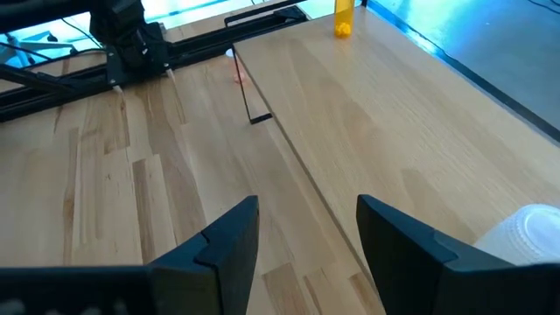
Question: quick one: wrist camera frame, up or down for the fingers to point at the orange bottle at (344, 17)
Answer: up

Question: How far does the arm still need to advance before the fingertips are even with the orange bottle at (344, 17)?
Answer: around 27.9 cm

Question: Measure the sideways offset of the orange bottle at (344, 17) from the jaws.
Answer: right by 5.8 cm

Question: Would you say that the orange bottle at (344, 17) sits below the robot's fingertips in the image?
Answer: no

